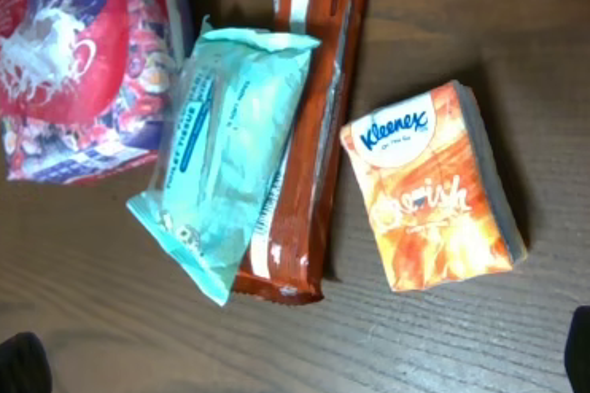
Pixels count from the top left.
1. What translation of the gripper, in its own frame, lands the fingertips on the pale teal plastic wipes packet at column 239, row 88? Don't use digits.
Left: two centimetres, then up: one centimetre, then forward: fifteen centimetres.
2. The small orange rectangular tissue pack at column 441, row 215 — how far ahead of the fingertips along the approach axis? Don't use digits.
Ten centimetres.
3. On which side, left or right, of the fingers is the small orange rectangular tissue pack at column 441, row 215?
Right.
